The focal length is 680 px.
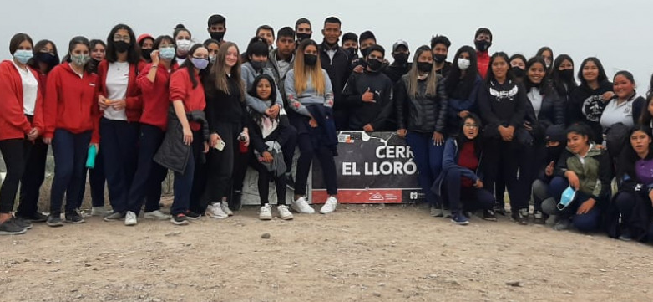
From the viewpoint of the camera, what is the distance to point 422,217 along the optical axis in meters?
8.54

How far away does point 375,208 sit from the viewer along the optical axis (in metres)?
9.16

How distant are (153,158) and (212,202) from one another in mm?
945

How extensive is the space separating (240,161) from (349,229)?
5.85 feet

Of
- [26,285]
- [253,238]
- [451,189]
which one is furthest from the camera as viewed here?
[451,189]

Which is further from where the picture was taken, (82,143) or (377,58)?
(377,58)

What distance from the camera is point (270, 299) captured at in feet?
15.7

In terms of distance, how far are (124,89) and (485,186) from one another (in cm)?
451

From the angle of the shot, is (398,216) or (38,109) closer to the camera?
(38,109)

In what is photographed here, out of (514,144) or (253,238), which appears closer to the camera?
(253,238)

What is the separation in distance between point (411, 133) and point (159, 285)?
15.1ft

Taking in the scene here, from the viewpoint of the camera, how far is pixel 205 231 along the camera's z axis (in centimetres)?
719

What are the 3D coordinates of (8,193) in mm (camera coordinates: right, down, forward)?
(-3325, 444, 7214)

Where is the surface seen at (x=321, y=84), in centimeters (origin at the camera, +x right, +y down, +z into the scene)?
(-5, -84, 864)

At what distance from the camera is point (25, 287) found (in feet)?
16.8

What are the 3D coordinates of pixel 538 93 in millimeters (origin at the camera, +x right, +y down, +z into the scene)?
(2725, -742, 8606)

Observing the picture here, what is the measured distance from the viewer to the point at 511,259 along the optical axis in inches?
242

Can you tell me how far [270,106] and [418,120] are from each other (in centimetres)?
193

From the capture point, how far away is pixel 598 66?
8.39 m

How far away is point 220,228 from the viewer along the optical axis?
289 inches

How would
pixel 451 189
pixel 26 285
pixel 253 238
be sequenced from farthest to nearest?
1. pixel 451 189
2. pixel 253 238
3. pixel 26 285

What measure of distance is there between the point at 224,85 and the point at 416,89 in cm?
252

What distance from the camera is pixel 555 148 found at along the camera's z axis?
8.44 m
